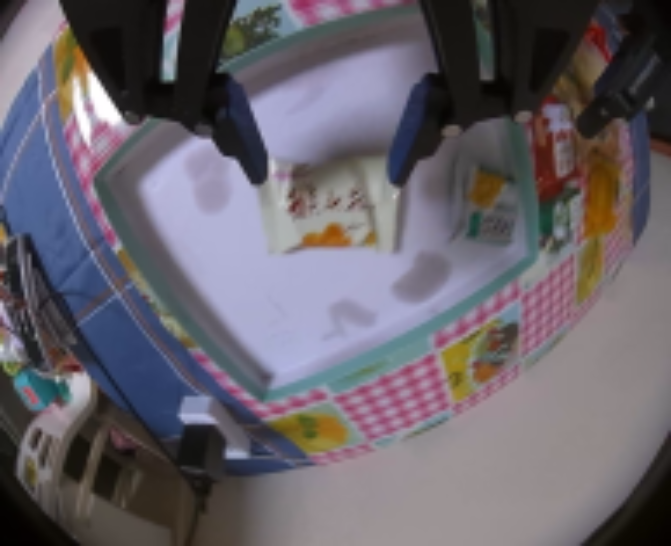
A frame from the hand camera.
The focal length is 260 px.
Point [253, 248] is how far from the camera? 174 millimetres
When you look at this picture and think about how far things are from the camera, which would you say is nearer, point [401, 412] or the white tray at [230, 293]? the white tray at [230, 293]
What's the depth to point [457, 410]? 280 millimetres
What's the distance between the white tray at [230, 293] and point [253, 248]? 42 millimetres
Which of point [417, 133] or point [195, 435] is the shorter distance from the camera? point [417, 133]
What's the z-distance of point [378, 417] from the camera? 268 millimetres
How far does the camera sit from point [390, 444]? 291 millimetres
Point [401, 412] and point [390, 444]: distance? 84 millimetres
